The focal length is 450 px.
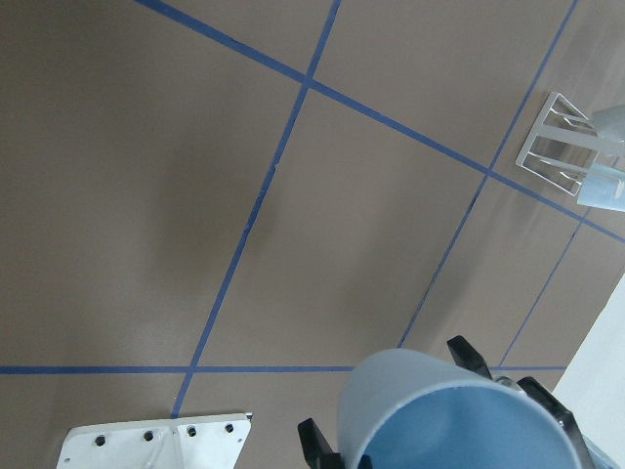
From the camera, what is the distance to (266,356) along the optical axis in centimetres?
66.5

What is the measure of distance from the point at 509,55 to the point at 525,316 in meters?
0.629

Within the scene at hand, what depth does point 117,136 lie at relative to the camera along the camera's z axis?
43.7 cm

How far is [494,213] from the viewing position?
0.818 m

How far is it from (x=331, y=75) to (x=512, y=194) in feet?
1.516

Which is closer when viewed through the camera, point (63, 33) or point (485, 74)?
point (63, 33)

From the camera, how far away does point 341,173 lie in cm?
59.9

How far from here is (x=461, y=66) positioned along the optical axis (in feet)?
2.074

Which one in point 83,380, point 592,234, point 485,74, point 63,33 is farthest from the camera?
point 592,234

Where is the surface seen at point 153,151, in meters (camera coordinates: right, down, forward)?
(-0.161, -0.086, 0.461)

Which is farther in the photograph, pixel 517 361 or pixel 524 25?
pixel 517 361

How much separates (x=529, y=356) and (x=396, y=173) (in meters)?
0.776

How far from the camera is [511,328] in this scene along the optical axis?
3.412ft

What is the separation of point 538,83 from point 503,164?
13.8 cm

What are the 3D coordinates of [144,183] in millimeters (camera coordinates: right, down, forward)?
(-174, -56, 469)

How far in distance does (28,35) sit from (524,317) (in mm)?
1058

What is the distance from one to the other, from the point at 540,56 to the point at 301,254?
19.30 inches

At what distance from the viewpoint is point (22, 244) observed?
0.432 m

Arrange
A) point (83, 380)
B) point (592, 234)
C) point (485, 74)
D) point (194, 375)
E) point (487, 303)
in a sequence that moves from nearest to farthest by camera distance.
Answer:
point (83, 380) → point (194, 375) → point (485, 74) → point (487, 303) → point (592, 234)

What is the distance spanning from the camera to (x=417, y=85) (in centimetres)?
60.5

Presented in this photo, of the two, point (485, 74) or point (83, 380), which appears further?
point (485, 74)

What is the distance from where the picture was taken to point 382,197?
656mm

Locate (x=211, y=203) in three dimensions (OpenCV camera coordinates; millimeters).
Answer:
(-116, -38, 519)
